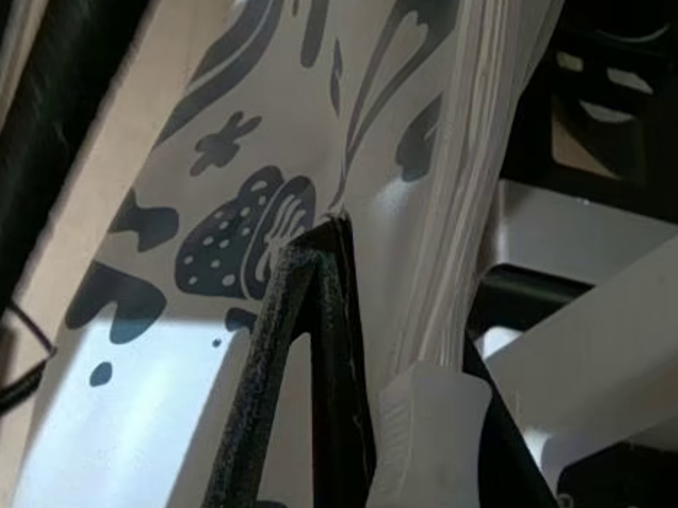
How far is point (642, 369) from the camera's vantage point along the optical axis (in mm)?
344

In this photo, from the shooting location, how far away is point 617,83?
58.1 centimetres

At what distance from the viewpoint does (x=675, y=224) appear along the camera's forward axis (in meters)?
0.545

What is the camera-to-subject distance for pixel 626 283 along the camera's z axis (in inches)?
13.58

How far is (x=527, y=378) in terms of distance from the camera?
1.315 ft

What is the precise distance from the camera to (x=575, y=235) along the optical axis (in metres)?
0.510
